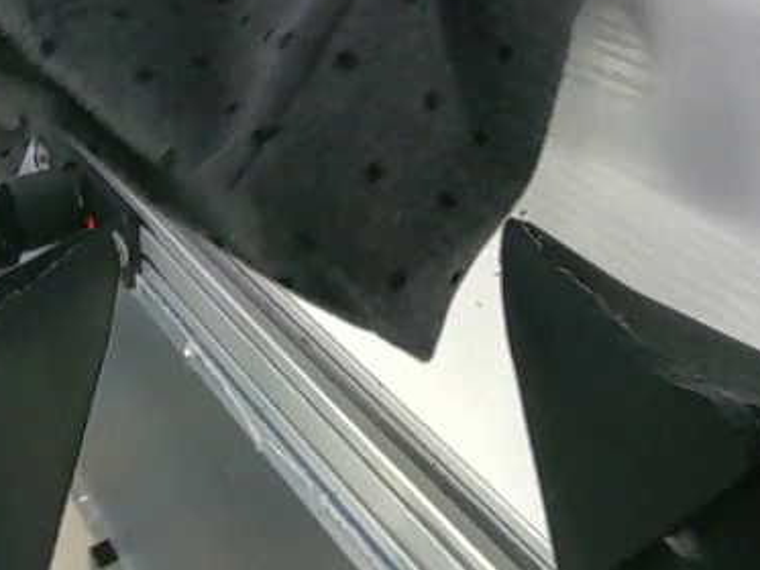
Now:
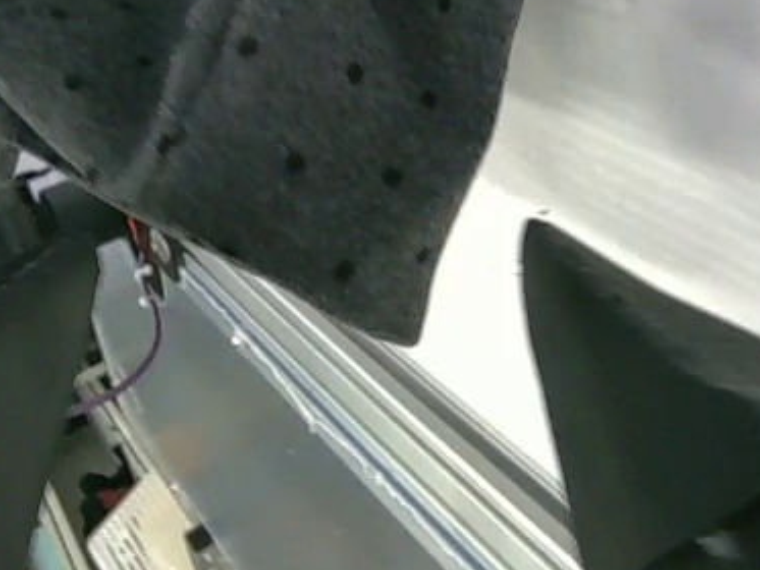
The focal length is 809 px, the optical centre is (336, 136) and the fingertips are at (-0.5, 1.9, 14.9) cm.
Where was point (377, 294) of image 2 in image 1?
[417, 305]
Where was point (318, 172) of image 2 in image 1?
[391, 184]
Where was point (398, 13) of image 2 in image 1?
[458, 57]
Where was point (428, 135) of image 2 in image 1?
[477, 169]
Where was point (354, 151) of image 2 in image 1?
[419, 171]
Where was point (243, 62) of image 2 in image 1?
[339, 73]
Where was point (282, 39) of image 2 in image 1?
[380, 59]
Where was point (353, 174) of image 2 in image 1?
[416, 191]
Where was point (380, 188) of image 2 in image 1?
[434, 208]
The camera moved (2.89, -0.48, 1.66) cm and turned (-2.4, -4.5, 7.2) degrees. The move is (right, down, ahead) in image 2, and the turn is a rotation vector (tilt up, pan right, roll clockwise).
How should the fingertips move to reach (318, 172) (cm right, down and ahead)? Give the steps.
Same point in image 1: (391, 184)
Lens distortion: small
Corrected for the turn = (391, 184) rotated by (2.4, 4.5, -7.2) degrees = (459, 139)
Parallax in x = 459 - 318 = 141 px
Pixels from centre = 459 - 336 = 123 px
Depth = (focal length * move right - pixels from centre * move ahead) / parallax = (809 * 2.89 - 123 * 1.66) / 141 = (2338.01 - 204.18) / 141 = 2133.83 / 141 = 15.1 cm
Right of the camera = (x - centre x) * depth / focal length = (318 - 336) * 15.1 / 809 = -0.3 cm
Down from the camera = (y - centre y) * depth / focal length = (172 - 136) * 15.1 / 809 = 0.7 cm
Offset = (right, down, depth) - fingertips = (-0.3, 0.7, 15.1) - (-0.5, 1.9, 14.9) = (0.2, -1.2, 0.2) cm
If I closed now, would that point be between the fingertips? maybe
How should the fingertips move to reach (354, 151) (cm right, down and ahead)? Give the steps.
Same point in image 1: (419, 171)
Lens distortion: small
Corrected for the turn = (419, 171) rotated by (2.4, 4.5, -7.2) degrees = (485, 123)
Parallax in x = 485 - 354 = 131 px
Pixels from centre = 485 - 336 = 149 px
Depth = (focal length * move right - pixels from centre * move ahead) / parallax = (809 * 2.89 - 149 * 1.66) / 131 = (2338.01 - 247.34) / 131 = 2090.67 / 131 = 16.0 cm
Right of the camera = (x - centre x) * depth / focal length = (354 - 336) * 16.0 / 809 = 0.4 cm
Down from the camera = (y - centre y) * depth / focal length = (151 - 136) * 16.0 / 809 = 0.3 cm
Offset = (right, down, depth) - fingertips = (0.4, 0.3, 16.0) - (-0.5, 1.9, 14.9) = (0.9, -1.6, 1.1) cm
If I closed now, would that point be between the fingertips? no
